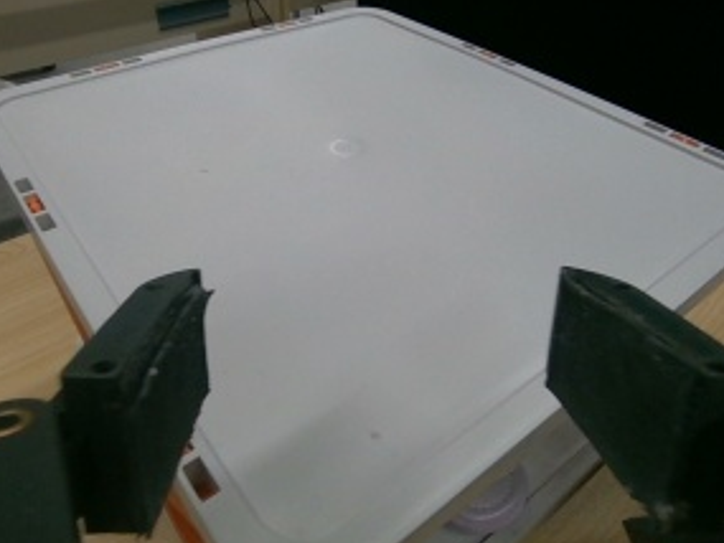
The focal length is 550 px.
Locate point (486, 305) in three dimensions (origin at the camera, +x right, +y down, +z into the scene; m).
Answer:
(0.036, 0.010, 0.165)

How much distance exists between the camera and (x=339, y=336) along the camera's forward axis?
15.2 centimetres

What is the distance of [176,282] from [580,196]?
0.545ft

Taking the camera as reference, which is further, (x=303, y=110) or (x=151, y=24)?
(x=151, y=24)

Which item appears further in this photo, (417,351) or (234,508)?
(417,351)

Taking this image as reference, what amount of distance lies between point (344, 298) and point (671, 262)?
4.24 inches

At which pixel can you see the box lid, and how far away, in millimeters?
(354, 224), 188 millimeters

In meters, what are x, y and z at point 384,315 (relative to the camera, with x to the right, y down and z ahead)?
(0.006, 0.013, 0.159)

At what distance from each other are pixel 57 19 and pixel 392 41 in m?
1.288

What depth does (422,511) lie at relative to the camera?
11.6 cm

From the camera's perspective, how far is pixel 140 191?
0.632ft

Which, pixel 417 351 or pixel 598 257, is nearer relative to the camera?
pixel 417 351

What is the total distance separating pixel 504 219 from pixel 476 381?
72 millimetres

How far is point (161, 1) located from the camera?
135.8 centimetres

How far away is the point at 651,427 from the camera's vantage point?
75mm

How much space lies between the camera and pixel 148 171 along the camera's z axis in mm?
202

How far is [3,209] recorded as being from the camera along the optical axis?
4.483 feet

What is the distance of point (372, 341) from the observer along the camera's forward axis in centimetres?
15.1
